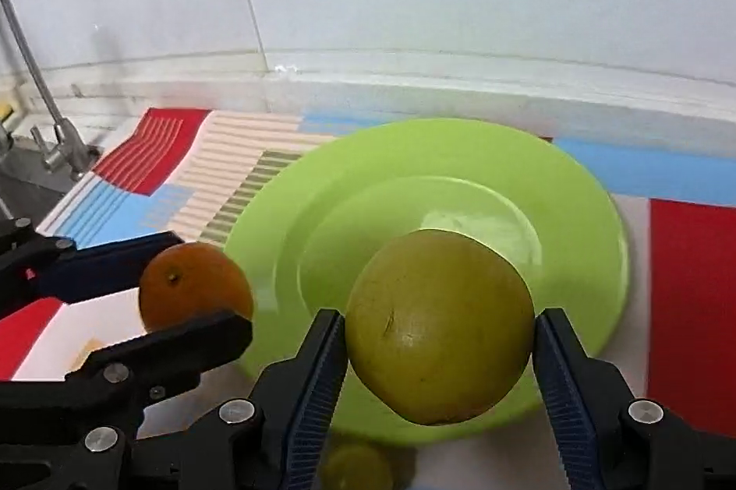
### Given the green plate at (500,186) and the big yellow-green fruit at (439,313), return the one closer to the camera.
big yellow-green fruit

### Can you estimate how wide the big yellow-green fruit at (439,313) actually is? (Unit: mm) Number only.
45

### What is the distance between the green plate at (500,186) and the big yellow-green fruit at (439,313), measured point to point? (Unit: mm) Number only.
193

